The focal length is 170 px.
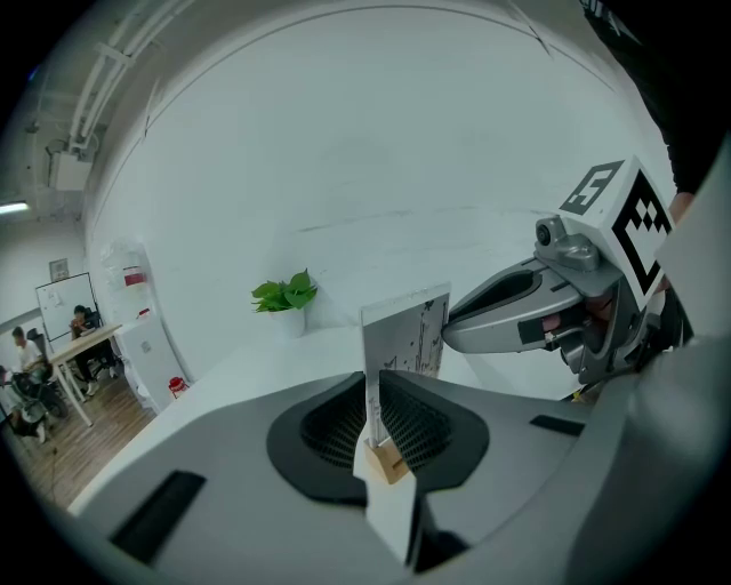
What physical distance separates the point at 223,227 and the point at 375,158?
0.560 metres

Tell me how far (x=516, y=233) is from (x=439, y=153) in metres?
0.339

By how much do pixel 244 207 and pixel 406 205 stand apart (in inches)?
20.19

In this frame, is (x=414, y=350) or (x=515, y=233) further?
(x=515, y=233)

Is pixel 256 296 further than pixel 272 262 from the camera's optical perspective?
No

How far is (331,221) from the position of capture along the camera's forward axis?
463 millimetres

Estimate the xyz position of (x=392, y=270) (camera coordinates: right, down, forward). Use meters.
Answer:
(0.072, -0.058, 0.482)

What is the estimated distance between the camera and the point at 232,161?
43.2cm

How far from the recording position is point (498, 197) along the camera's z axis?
15.99 inches

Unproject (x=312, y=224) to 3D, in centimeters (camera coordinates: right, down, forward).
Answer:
(-15.7, -19.2, 46.9)

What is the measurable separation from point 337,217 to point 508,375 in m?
0.682

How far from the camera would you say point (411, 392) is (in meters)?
0.077

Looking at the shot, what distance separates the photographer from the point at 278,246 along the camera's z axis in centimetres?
49.2

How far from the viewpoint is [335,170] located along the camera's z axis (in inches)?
16.87

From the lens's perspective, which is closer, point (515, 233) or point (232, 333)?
point (515, 233)

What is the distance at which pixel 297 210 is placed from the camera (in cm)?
46.3

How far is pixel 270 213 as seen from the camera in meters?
0.470

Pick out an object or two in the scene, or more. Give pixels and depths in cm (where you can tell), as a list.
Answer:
- white card [402,333]: 12.6 cm
- holder [390,459]
